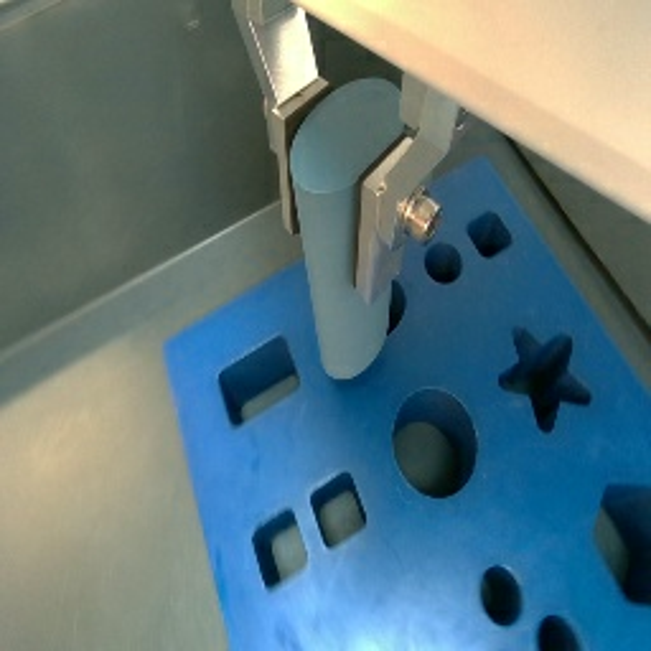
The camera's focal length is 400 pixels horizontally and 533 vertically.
Does the gap between the lens and the surface at (x=532, y=517) exceed 40 centimeters? (yes/no)
No.
Does the gap between the lens and the surface at (x=227, y=603) exceed 10 centimeters? (yes/no)
Yes.
Does the gap between the lens and the surface at (x=527, y=72) exceed 11 centimeters? (yes/no)
No.
Does the gap between the lens and the surface at (x=156, y=108) exceed 49 centimeters? (yes/no)
No.
Does the gap between the lens and the surface at (x=26, y=578) exceed 50 centimeters? (yes/no)
No.
Does the gap between the lens and the surface at (x=158, y=548) exceed 60 centimeters? (yes/no)
No.
